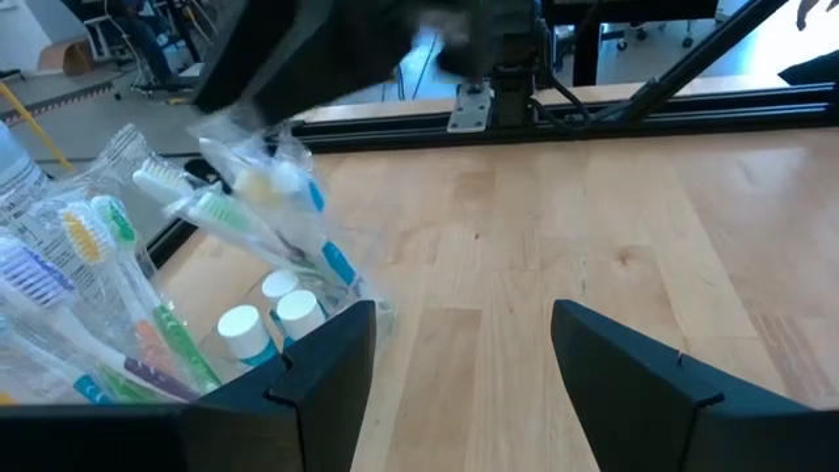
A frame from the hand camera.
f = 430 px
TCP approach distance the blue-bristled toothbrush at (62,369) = 55 mm
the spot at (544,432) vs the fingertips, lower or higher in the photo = Lower
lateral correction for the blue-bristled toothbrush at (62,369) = Left
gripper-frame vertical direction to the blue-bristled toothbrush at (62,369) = Down
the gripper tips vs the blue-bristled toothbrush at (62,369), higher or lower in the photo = Higher
